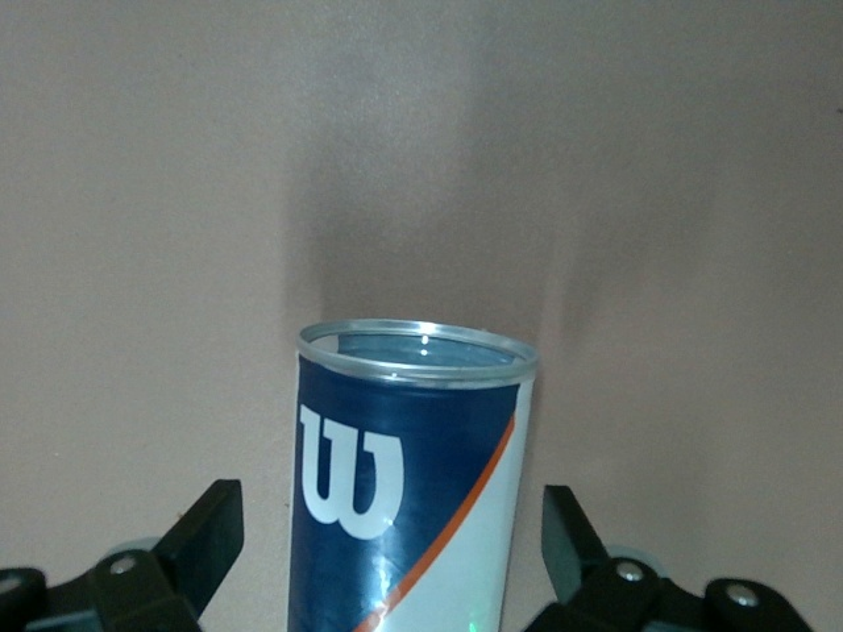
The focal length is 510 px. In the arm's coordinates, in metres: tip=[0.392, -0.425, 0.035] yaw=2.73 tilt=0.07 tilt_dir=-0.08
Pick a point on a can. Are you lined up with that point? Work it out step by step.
Can: at (407, 474)
Going straight down, the gripper lands at: (393, 514)
Offset right in the image ≈ 0.008 m
Offset up in the image ≈ 0.026 m
Image right, in the arm's axes = (cos(yaw), sin(yaw)) = (cos(2.73), sin(2.73)) = (-0.916, 0.400)
Image up, in the arm's axes = (-sin(yaw), cos(yaw)) = (-0.400, -0.916)
Move = offset right * image right + offset up * image up = 0.008 * (-0.916, 0.400) + 0.026 * (-0.400, -0.916) = (-0.018, -0.021) m
New position = tip + move = (0.392, -0.425) + (-0.018, -0.021) = (0.374, -0.446) m
Length of the move = sqrt((-0.018)^2 + (-0.021)^2) = 0.028 m
Lined up (within 0.02 m)? 0.028 >= 0.02, so no
